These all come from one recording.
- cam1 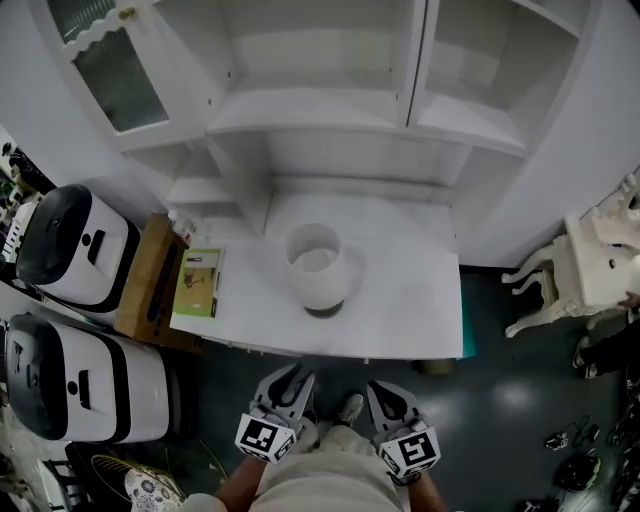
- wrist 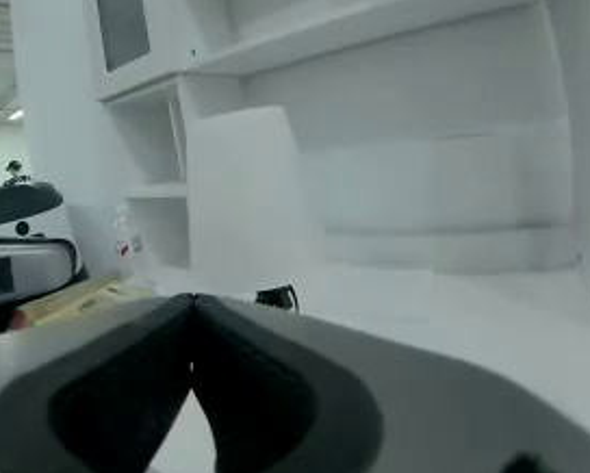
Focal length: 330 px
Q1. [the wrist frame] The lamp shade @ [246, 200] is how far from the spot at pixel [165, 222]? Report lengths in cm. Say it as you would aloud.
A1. Sixty-six centimetres.

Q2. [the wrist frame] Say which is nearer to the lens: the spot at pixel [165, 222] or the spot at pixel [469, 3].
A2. The spot at pixel [469, 3].

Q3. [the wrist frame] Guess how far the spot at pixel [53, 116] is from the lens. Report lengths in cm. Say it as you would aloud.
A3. One hundred twenty-four centimetres.

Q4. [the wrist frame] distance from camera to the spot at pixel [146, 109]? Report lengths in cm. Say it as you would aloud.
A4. Eighty centimetres.

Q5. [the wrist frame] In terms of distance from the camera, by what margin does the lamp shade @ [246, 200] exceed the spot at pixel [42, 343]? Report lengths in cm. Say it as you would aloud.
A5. Twenty-five centimetres.

